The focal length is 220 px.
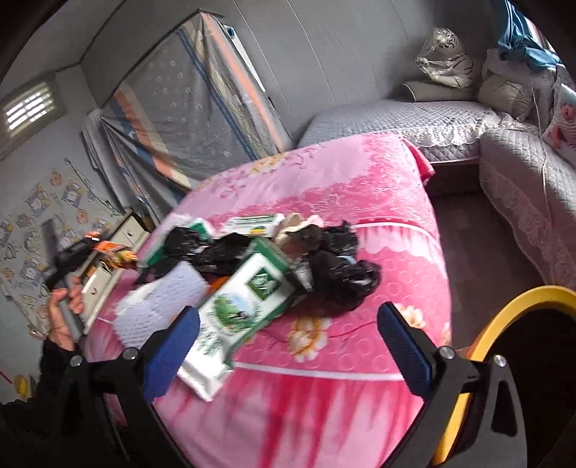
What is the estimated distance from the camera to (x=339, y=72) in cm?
131.5

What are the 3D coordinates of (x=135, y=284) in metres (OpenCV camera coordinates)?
(-0.228, 0.059, 0.271)

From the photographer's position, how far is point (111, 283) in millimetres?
1754

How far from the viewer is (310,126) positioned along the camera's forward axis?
1253 millimetres

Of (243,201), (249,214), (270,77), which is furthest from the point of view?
(270,77)

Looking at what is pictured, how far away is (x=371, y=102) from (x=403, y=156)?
1.42 m

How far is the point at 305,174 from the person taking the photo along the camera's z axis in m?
0.45

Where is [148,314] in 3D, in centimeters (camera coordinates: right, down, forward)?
(-16.5, 8.2, 21.4)

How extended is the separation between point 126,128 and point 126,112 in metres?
0.16

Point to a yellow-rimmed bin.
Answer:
[504,309]

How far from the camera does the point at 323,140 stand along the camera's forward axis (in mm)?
941

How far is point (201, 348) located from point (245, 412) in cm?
7.3

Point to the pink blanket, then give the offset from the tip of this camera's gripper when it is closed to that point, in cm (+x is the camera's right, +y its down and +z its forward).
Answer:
(324, 396), offset (2.7, 8.2, 1.3)

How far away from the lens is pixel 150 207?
2.01 metres

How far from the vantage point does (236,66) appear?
1056 mm

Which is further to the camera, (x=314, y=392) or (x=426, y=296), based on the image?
(x=426, y=296)

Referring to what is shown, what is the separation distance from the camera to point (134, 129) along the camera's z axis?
1.39 m

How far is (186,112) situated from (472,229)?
74.65 inches

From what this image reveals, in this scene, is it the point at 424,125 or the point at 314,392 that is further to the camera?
the point at 424,125
